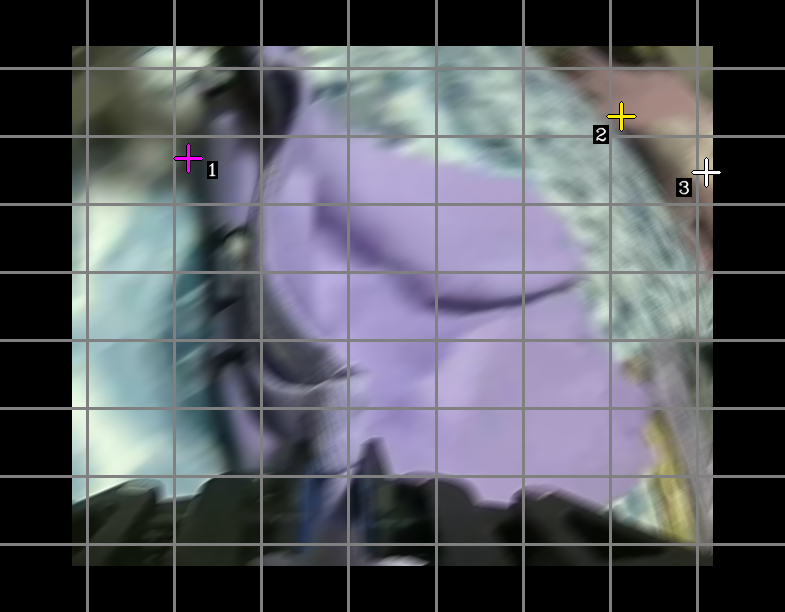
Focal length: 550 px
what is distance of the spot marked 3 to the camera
about 111.6 cm
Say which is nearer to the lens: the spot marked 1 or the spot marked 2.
the spot marked 1
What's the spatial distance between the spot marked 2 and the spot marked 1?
about 128.0 cm
